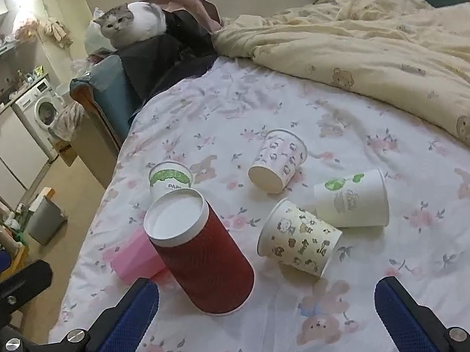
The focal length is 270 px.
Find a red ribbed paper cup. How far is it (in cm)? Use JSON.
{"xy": [187, 233], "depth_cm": 20.0}
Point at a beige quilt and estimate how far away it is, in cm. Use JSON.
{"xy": [468, 69], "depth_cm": 39.1}
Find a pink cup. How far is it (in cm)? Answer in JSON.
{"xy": [137, 259], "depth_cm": 28.6}
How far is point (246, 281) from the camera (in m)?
0.271
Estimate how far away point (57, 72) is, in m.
1.915
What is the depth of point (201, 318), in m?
0.270
